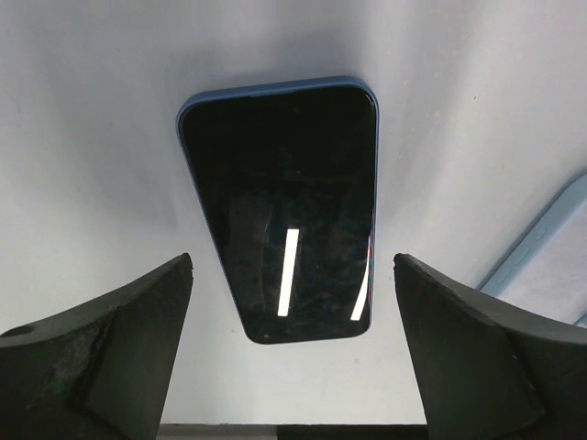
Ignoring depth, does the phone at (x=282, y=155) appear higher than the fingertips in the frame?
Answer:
yes
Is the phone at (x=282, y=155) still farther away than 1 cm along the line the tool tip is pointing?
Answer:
yes
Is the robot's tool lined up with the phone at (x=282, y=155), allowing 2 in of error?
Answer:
yes
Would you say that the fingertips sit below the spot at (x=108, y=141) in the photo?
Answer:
yes
